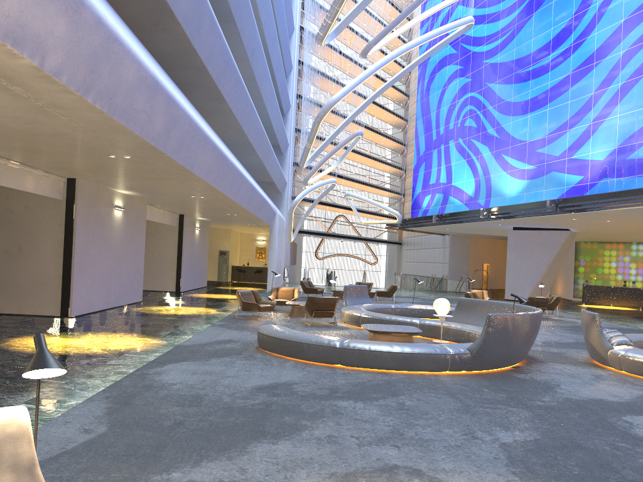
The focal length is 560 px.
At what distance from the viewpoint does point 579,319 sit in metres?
20.6

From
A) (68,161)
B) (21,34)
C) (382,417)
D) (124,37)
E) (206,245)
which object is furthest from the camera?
(206,245)

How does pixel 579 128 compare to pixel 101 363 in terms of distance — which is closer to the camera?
pixel 101 363

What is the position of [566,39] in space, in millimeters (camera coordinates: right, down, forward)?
(11120, -10043, 25302)

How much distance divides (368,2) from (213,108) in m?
6.15

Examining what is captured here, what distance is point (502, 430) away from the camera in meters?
5.87

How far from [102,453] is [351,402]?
3038 mm

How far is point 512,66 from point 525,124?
3.59 metres

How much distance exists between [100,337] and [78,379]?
3.69 m

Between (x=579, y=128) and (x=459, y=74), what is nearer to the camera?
(x=579, y=128)

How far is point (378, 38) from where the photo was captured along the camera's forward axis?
63.4 ft

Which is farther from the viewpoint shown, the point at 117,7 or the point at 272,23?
the point at 272,23

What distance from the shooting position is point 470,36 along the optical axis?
33161 mm

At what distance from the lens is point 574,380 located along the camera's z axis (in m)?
8.79

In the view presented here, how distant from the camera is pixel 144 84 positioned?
7722 millimetres

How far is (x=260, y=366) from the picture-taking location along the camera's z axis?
343 inches

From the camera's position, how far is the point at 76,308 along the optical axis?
14.0 metres

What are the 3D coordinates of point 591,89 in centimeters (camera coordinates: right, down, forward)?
(1148, -727, 2369)

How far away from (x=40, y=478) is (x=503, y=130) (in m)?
30.2

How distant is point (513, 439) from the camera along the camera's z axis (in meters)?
5.60

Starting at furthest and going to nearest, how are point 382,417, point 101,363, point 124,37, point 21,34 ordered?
1. point 101,363
2. point 124,37
3. point 382,417
4. point 21,34

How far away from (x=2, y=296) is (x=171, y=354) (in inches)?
272

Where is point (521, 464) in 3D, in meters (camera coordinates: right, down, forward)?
(1.75, 1.79, 4.87)
